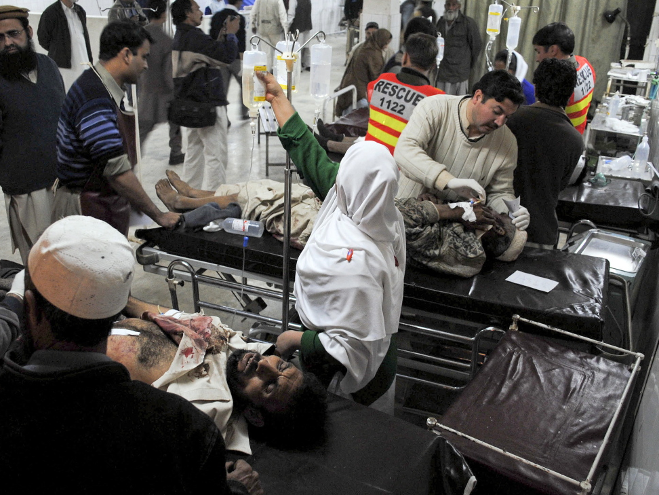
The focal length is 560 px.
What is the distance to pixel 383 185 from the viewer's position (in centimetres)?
205

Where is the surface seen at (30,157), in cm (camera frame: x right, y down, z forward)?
(-189, -57, 356)

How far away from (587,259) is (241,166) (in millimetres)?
4618

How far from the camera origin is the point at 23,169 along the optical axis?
3.56 m

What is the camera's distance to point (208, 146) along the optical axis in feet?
18.1

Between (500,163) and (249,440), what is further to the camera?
(500,163)

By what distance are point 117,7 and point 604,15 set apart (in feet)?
24.4

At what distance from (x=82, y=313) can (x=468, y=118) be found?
96.5 inches

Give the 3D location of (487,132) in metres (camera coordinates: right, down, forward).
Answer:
(0.86, -0.62, 3.06)

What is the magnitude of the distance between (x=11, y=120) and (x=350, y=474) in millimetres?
2990

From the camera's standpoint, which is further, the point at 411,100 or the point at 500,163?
the point at 411,100

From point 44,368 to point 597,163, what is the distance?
492cm

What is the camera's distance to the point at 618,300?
3.44m

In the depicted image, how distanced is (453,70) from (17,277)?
7.85 m

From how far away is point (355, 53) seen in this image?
7305 mm

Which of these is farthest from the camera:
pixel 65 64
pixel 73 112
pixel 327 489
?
pixel 65 64

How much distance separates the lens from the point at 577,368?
2316 millimetres

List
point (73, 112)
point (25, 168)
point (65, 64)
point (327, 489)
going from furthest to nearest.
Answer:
point (65, 64)
point (25, 168)
point (73, 112)
point (327, 489)

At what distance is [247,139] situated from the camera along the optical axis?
800 cm

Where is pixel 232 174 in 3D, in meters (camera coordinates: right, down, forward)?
(-1.14, -0.87, 6.66)

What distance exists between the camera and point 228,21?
568cm

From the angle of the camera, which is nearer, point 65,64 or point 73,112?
point 73,112

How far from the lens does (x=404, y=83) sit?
4270 millimetres
